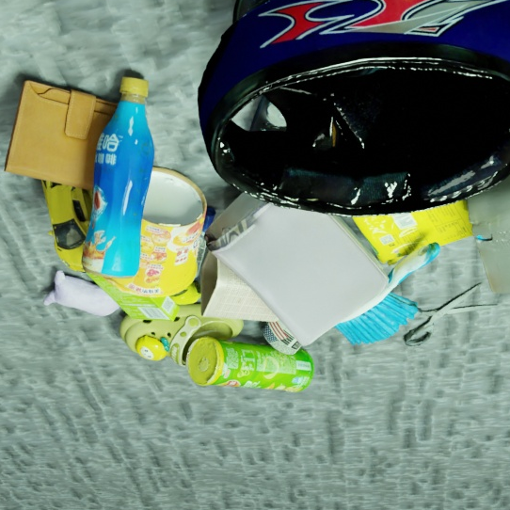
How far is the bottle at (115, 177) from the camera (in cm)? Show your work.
Opposite edges: (134, 77), (110, 277)
True size across the line of sight ~ 22.3 cm
Size in pixels = sqrt((134 - 110)**2 + (277 - 77)**2) = 201 px
Focal length ~ 860 px
Depth = focal length * true size / size in pixels = 860 * 22.3 / 201 = 95.4 cm
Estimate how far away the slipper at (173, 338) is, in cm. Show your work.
Opposite edges: (126, 344), (243, 322)
True size across the line of sight ~ 18.0 cm
Size in pixels = sqrt((243 - 126)**2 + (344 - 322)**2) = 119 px
Depth = focal length * true size / size in pixels = 860 * 18.0 / 119 = 130.1 cm
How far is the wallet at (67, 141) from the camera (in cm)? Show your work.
Opposite edges: (75, 89), (54, 183)
True size across the line of sight ~ 10.9 cm
Size in pixels = sqrt((75 - 54)**2 + (183 - 89)**2) = 96 px
Depth = focal length * true size / size in pixels = 860 * 10.9 / 96 = 97.6 cm
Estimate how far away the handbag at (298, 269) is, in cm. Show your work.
Opposite edges: (237, 197), (355, 315)
True size across the line of sight ~ 20.8 cm
Size in pixels = sqrt((355 - 237)**2 + (315 - 197)**2) = 167 px
Depth = focal length * true size / size in pixels = 860 * 20.8 / 167 = 107.1 cm
